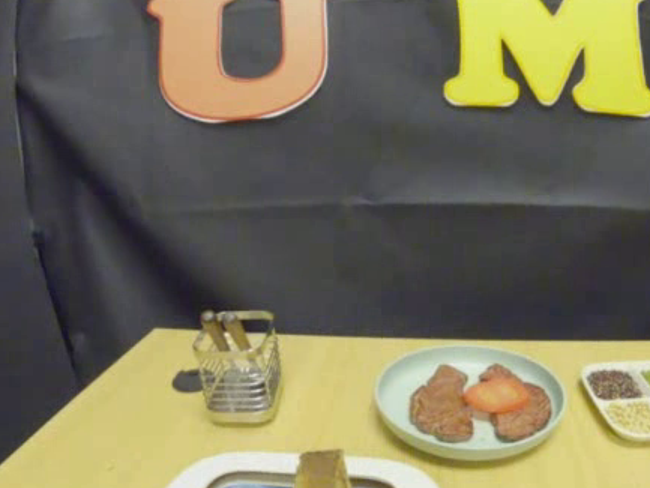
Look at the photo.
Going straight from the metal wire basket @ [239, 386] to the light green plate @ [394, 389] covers 6.5 in.
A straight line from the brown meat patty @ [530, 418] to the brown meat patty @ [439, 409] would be 3.7 in long.
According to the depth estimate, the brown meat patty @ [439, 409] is 18.7 in from the camera.
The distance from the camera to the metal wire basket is 18.5 in.
